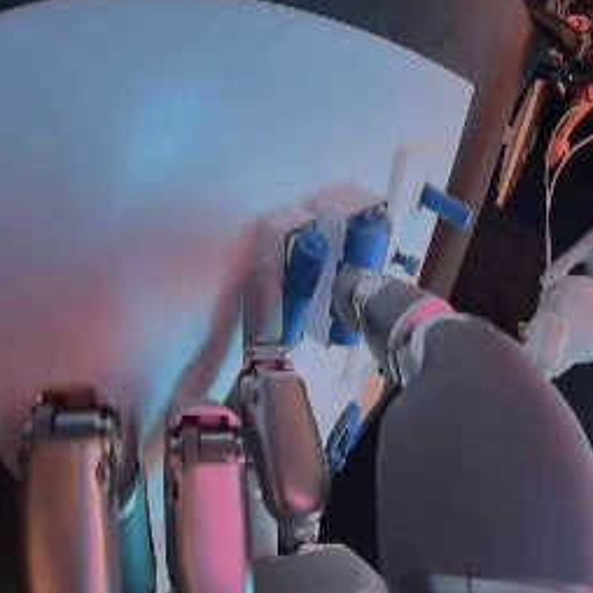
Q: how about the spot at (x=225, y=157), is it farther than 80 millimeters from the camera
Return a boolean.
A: True
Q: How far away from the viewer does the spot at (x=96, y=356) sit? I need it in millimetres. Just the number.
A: 89
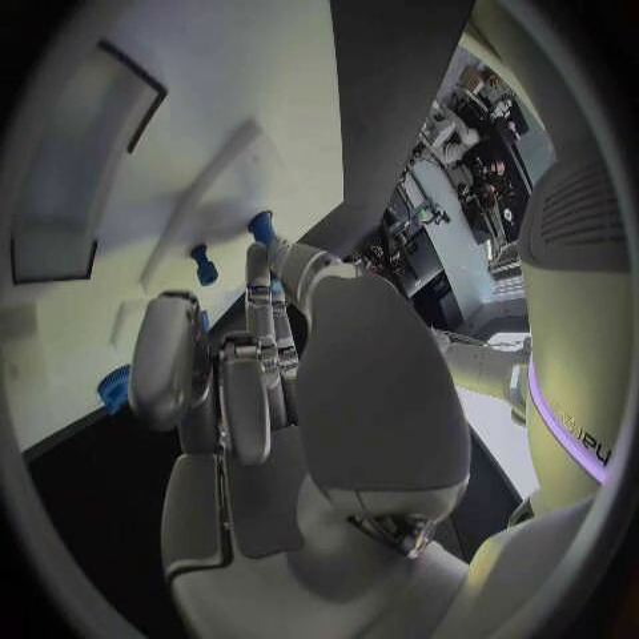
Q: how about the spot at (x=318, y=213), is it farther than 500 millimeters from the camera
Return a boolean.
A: False
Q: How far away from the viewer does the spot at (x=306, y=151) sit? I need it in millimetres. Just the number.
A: 104
